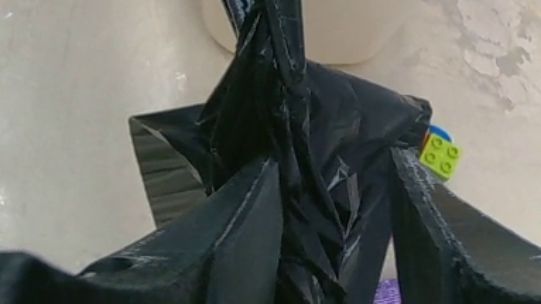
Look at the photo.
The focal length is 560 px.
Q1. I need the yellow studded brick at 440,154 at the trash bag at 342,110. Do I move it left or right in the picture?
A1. left

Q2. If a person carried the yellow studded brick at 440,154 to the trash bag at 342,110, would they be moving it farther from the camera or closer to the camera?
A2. closer

